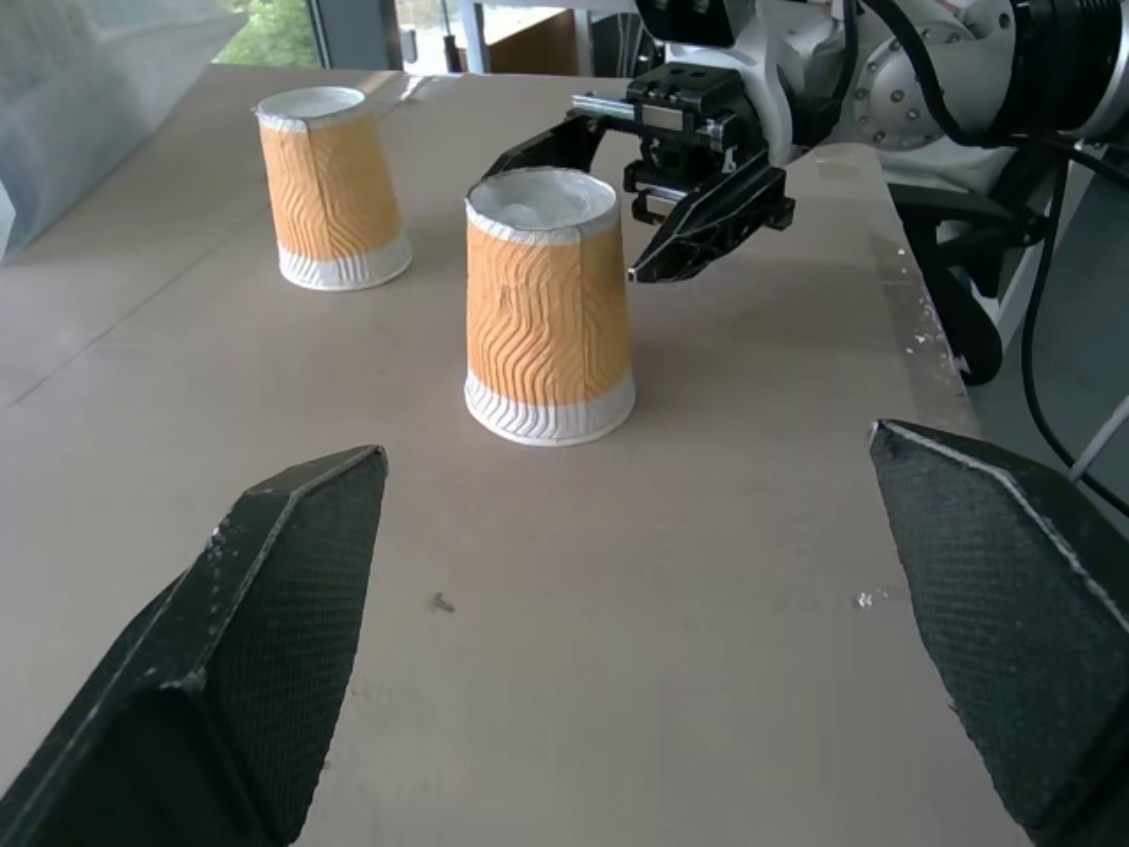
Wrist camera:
1. Planning a pinch grasp on the paper cup at (x=339, y=228): how wide is it?
Roughly 64 millimeters.
2. What's the span of the paper cup at (x=339, y=228) along its longest direction?
Roughly 102 millimeters.
